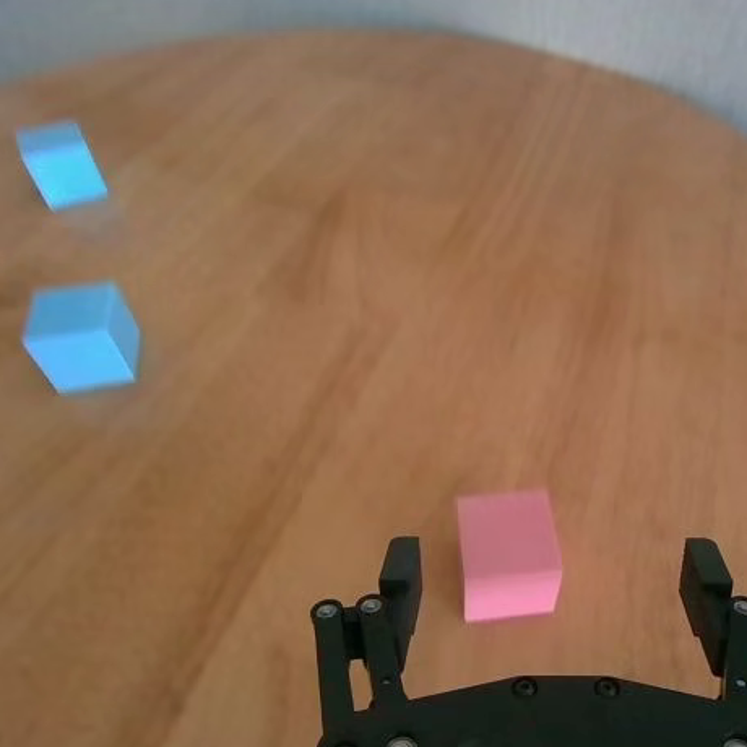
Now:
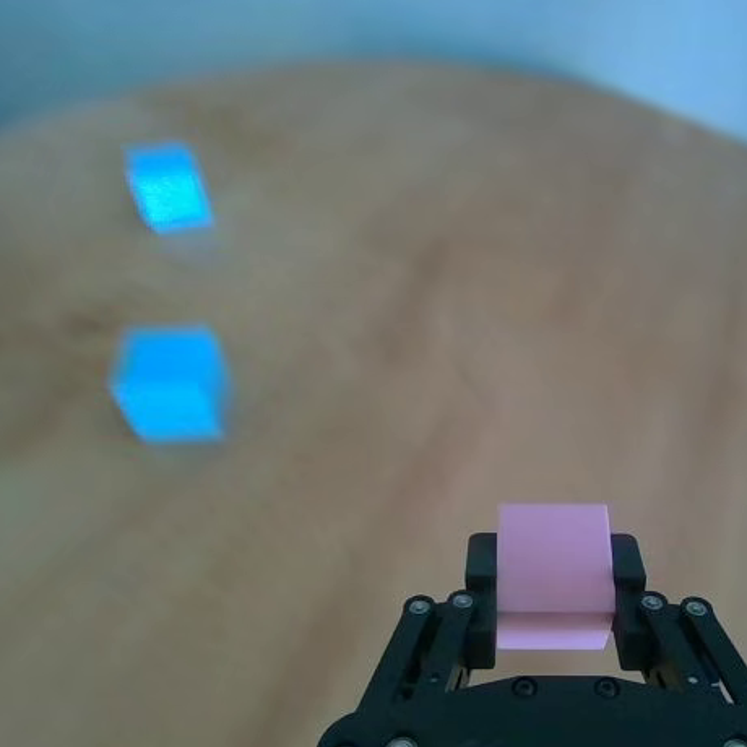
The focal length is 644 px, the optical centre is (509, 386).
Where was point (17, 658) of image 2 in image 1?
out of view
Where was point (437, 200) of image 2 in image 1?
[333, 155]
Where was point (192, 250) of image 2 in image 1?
[93, 222]
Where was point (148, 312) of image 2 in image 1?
[54, 281]
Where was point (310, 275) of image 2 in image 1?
[213, 233]
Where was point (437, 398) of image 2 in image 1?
[341, 327]
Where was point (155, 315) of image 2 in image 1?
[61, 283]
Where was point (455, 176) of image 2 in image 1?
[349, 132]
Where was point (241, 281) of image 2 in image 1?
[144, 245]
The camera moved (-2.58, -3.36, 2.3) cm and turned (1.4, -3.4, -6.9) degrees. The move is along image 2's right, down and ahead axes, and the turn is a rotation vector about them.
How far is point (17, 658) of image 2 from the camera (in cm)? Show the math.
Same point in image 1: out of view, so can't triangulate
Depth by eye ~ 19.5 cm
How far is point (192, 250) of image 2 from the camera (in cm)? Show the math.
Same point in image 1: (93, 222)
Lens distortion: small
Corrected for the turn = (93, 222) rotated by (-1.4, 3.4, 6.9) degrees = (168, 199)
Parallax in y = 199 - 250 = -51 px
Pixels from centre = 199 - 386 = -187 px
Depth = (focal length * move down - pixels from centre * move ahead) / parallax = (644 * (-3.36) - (-187) * 2.3) / (-51) = (-2163.84 - (-430.1)) / (-51) = -1733.74 / (-51) = 34.0 cm
